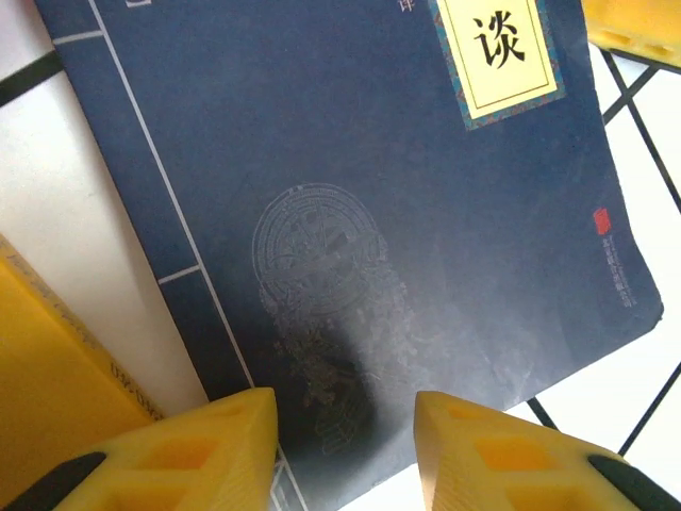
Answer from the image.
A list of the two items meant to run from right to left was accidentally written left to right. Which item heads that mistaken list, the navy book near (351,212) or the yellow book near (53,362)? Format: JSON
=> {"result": "the yellow book"}
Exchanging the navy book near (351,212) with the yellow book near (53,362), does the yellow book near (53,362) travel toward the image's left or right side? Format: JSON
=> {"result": "right"}
